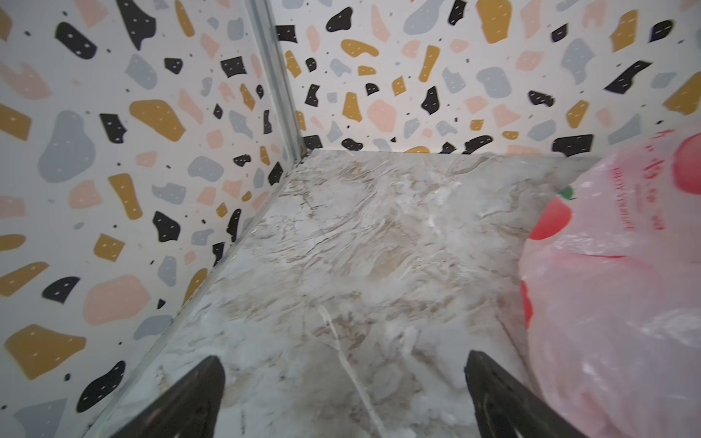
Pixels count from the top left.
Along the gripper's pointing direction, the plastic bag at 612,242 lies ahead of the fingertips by 10 cm.
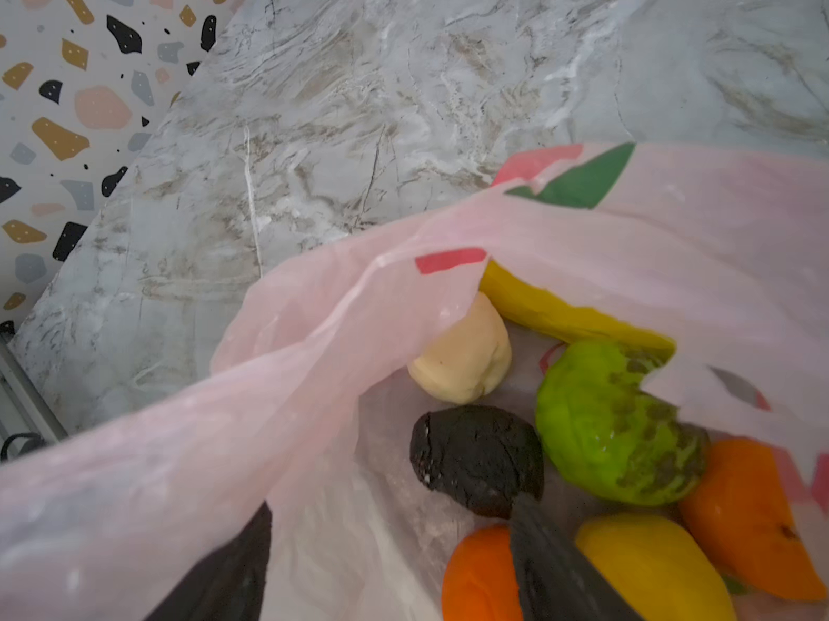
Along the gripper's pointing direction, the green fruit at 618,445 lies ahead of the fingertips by 6 cm.
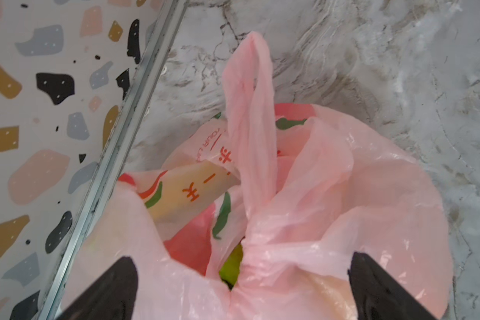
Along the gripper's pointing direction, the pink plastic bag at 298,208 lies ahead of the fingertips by 5 cm.
